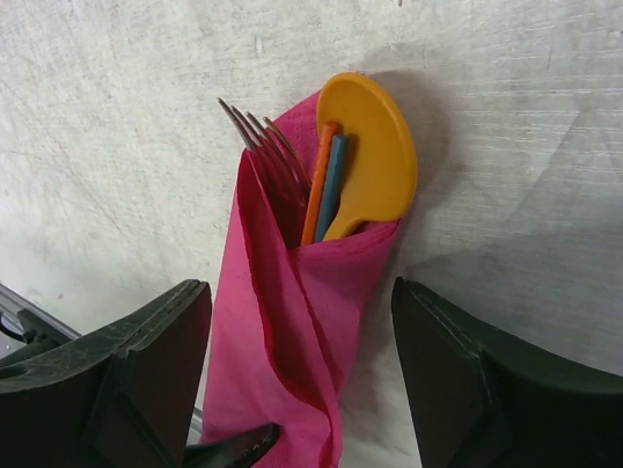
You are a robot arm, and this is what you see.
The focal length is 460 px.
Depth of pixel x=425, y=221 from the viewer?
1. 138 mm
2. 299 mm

1. 138 mm

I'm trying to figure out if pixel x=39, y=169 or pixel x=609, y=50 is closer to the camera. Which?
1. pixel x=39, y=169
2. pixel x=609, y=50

2. pixel x=609, y=50

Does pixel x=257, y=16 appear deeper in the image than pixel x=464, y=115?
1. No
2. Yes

2. Yes

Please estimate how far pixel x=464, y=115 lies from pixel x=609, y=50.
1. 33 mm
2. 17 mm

1. 33 mm

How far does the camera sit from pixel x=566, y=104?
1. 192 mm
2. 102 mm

2. 102 mm

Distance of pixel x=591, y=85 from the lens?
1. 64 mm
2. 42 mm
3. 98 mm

3. 98 mm

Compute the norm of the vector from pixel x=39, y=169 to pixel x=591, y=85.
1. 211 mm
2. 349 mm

2. 349 mm

